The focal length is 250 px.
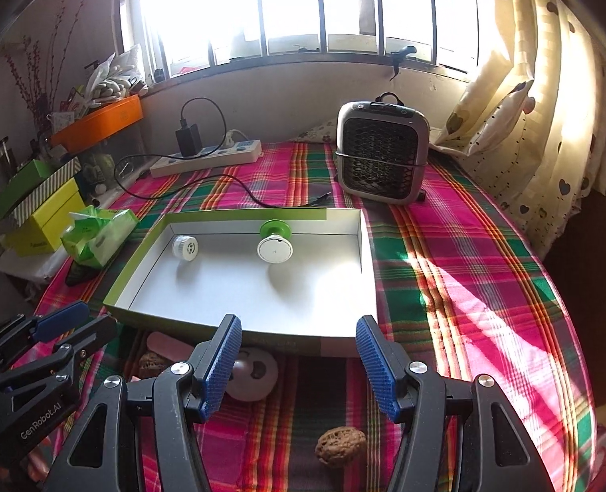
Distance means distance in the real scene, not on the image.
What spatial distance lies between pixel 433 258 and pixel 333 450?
0.706ft

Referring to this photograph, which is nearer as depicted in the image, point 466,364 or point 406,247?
point 466,364

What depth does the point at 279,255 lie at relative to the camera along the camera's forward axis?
240 millimetres

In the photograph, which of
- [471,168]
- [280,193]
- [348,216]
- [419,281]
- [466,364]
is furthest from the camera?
[471,168]

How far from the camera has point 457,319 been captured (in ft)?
0.604

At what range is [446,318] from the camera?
187 millimetres

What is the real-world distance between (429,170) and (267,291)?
15.36 inches

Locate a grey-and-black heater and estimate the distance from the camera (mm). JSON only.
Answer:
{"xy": [380, 157], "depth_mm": 279}

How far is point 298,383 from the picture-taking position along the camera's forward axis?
15.8 centimetres

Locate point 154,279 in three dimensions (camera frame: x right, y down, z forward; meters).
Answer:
(-0.166, 0.035, 0.238)

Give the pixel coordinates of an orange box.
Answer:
[98,121]

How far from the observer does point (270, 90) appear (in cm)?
50.5

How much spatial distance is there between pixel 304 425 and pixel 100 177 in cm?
69.0

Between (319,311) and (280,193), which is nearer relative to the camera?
(319,311)

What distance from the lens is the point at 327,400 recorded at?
147mm

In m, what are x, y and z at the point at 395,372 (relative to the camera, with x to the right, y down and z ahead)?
(0.031, 0.042, 0.070)

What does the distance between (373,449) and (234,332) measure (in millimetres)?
124

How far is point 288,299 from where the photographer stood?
0.701 ft

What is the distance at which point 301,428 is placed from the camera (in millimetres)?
132
